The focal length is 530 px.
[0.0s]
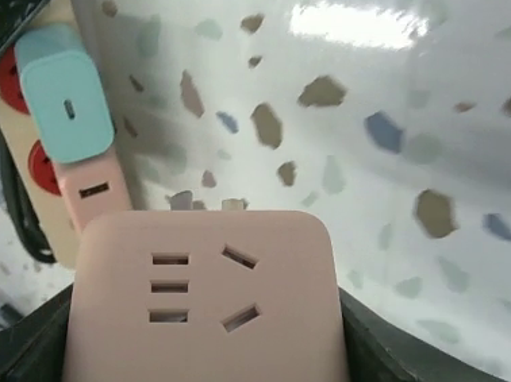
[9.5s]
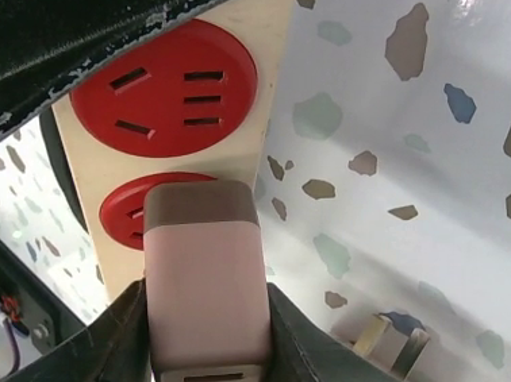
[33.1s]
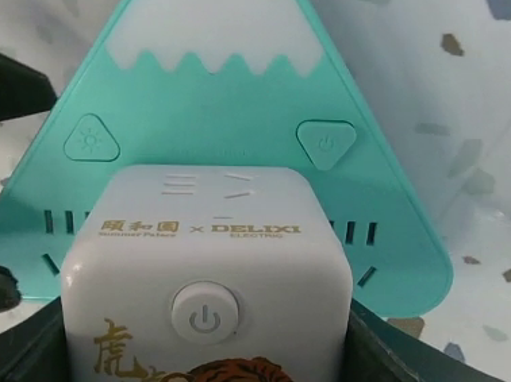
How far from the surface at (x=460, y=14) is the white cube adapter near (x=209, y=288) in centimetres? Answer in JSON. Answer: {"value_cm": 11.8}
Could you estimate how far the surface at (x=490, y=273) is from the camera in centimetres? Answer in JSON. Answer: {"value_cm": 18.6}
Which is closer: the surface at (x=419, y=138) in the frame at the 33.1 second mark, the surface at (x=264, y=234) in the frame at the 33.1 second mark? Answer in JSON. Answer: {"value": "surface at (x=264, y=234) in the frame at the 33.1 second mark"}
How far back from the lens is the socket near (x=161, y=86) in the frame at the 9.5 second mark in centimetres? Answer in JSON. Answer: {"value_cm": 10.2}
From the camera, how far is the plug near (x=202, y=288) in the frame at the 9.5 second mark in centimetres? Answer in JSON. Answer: {"value_cm": 11.4}
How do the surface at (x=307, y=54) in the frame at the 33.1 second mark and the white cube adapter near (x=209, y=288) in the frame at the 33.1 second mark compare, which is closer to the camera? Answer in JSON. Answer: {"value": "white cube adapter near (x=209, y=288) in the frame at the 33.1 second mark"}
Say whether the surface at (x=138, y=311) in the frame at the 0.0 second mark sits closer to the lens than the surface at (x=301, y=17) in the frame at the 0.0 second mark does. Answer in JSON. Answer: {"value": true}
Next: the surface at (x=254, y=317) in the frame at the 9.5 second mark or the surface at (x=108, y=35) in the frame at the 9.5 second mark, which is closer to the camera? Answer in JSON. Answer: {"value": "surface at (x=108, y=35) in the frame at the 9.5 second mark"}
